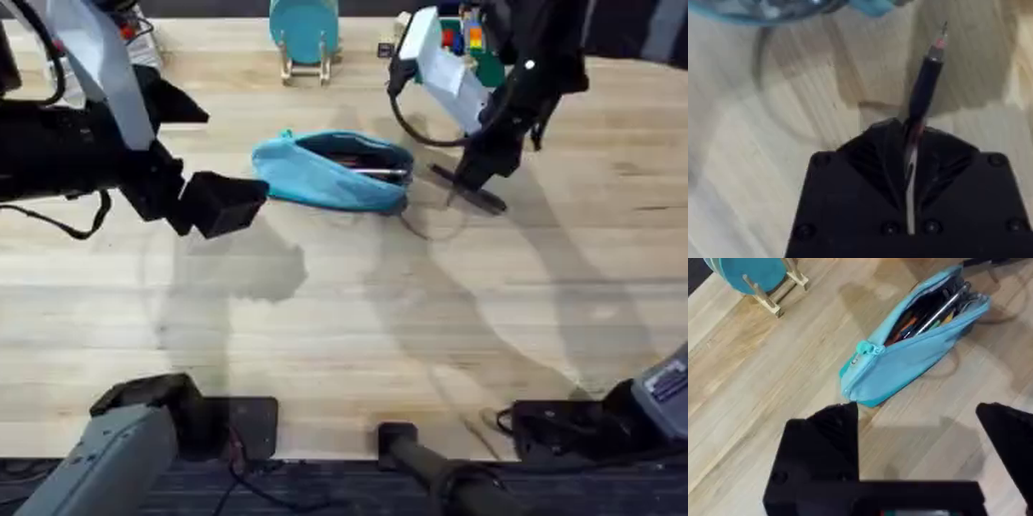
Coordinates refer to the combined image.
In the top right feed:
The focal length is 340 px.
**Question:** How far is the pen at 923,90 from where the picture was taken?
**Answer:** 7.6 inches.

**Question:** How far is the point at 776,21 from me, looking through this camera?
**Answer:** 5.9 inches.

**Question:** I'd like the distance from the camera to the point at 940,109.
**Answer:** 8.4 inches.

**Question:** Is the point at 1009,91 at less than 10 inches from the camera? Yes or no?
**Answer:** Yes.

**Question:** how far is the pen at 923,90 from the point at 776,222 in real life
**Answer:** 6.5 inches.

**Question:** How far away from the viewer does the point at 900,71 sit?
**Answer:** 8.1 inches.

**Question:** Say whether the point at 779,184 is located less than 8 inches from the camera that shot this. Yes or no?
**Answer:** No.

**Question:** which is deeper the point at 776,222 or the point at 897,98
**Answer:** The point at 776,222.

